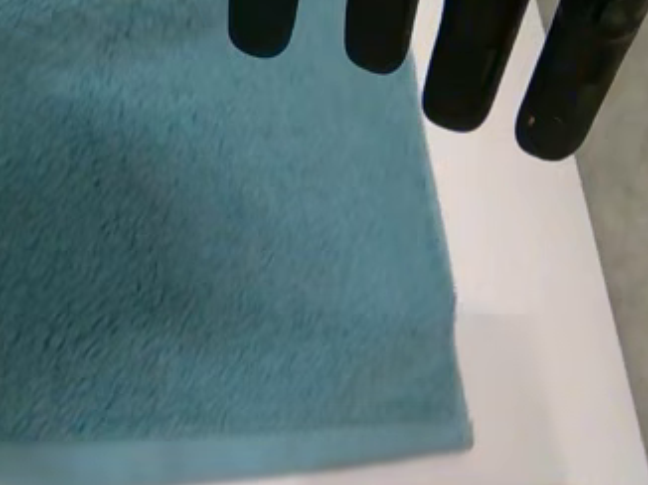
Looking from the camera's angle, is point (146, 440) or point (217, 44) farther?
point (217, 44)

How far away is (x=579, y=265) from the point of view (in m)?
0.599

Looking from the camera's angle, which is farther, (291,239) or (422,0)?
(422,0)

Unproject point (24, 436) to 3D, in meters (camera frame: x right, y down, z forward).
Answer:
(-0.077, 0.050, 0.195)

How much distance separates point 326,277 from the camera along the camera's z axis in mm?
321

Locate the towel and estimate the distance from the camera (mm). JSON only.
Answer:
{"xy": [162, 245], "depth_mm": 252}

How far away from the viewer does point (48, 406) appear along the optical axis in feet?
0.665

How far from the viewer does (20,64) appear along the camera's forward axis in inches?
8.92

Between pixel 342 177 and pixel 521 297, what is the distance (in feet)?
0.600

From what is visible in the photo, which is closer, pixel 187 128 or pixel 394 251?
pixel 187 128

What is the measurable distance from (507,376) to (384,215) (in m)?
0.130

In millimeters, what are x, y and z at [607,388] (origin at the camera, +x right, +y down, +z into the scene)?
(202, 106, 578)

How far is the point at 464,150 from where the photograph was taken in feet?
1.541

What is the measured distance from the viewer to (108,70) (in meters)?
0.255

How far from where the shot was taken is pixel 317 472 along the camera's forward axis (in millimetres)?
283

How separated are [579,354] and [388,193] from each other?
0.241 m

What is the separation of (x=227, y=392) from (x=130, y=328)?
0.144 feet

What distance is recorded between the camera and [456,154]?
18.08 inches
